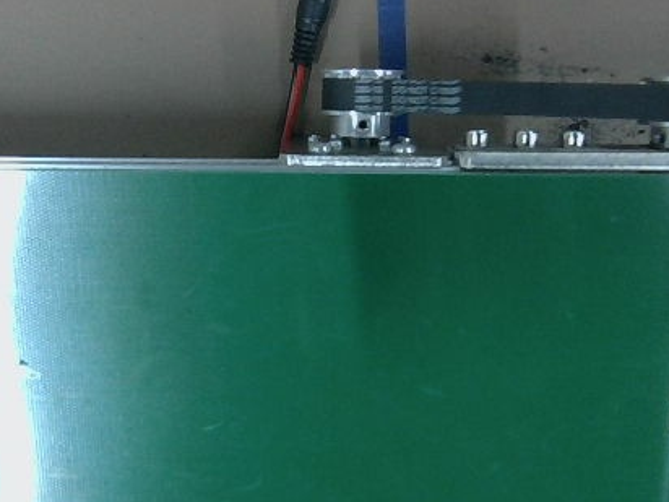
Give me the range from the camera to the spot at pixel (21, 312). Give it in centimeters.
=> 23 cm.
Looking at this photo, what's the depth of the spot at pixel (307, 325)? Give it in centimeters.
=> 23 cm.
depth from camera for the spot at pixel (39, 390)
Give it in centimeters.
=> 23 cm.
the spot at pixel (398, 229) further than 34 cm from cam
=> No.
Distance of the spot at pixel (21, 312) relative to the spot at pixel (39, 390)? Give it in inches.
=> 1 in.
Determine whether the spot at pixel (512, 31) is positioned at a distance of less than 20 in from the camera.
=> Yes.
